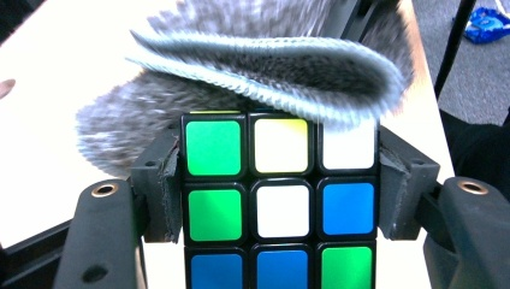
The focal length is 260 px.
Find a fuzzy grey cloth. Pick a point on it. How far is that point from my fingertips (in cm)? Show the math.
Where the fingertips would meet: at (278, 149), depth ~ 11.2 cm
Fuzzy grey cloth: at (221, 57), depth ~ 10.4 cm
Ahead = object depth - fingertip depth = 10.4 - 11.2 = -0.8 cm
Right of the fingertips ~ -2.3 cm
Down from the fingertips ~ -3.7 cm
Distance = sqrt(ahead**2 + right**2 + down**2) = sqrt((-0.8)**2 + (-2.3)**2 + (-3.7)**2) = 4.4 cm
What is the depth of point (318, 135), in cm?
8.3
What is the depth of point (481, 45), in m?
1.129
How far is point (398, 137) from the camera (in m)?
0.092
